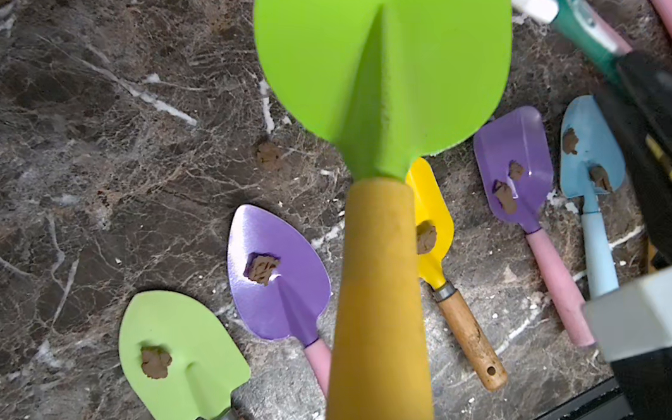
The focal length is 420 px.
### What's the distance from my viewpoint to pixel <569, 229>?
Approximately 38.2 cm.

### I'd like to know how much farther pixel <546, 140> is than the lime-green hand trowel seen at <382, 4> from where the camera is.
23.8 cm.

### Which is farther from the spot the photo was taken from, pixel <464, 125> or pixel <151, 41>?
Pixel <151, 41>, by depth.

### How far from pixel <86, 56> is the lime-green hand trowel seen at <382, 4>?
Around 27.6 cm.

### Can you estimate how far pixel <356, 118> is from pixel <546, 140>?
That's roughly 30.2 cm.

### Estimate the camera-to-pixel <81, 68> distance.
31.4 cm.

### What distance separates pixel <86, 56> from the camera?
Looks like 31.5 cm.

